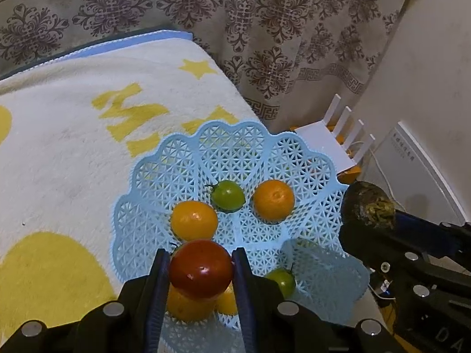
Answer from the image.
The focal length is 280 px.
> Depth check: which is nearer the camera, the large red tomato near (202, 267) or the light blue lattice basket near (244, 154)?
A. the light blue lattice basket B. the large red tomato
B.
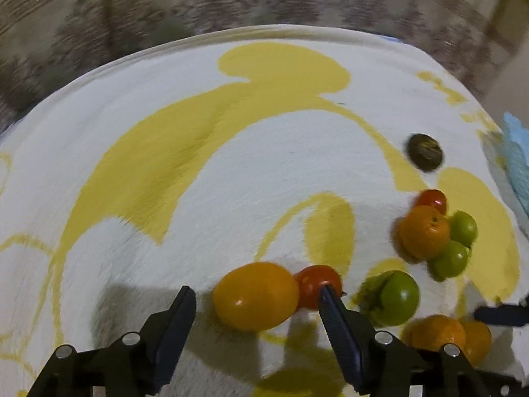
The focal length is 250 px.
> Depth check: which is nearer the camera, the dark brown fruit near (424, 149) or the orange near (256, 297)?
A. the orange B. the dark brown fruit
A.
